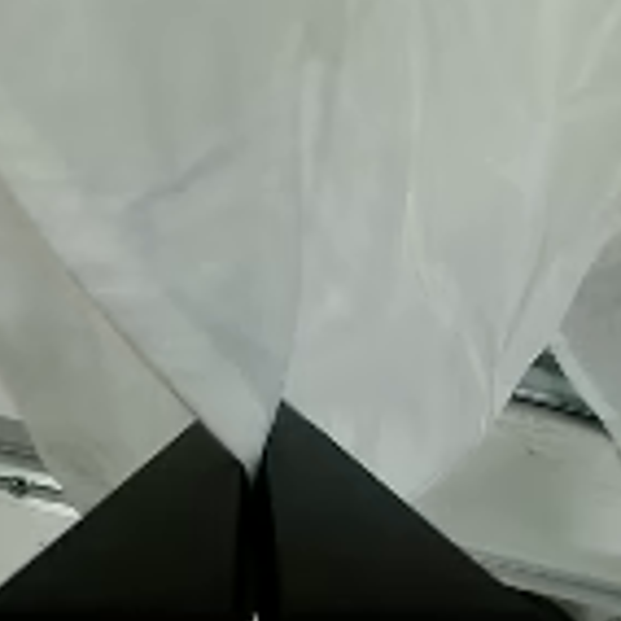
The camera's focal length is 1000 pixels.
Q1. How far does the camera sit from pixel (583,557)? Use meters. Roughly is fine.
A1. approximately 0.50 m

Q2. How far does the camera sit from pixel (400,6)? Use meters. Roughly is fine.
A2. approximately 0.36 m

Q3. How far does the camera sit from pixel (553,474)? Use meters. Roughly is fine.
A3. approximately 0.49 m

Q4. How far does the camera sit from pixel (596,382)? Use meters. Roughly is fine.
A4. approximately 0.47 m

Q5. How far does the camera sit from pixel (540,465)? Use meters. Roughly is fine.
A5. approximately 0.49 m

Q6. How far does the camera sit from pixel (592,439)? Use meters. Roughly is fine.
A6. approximately 0.48 m

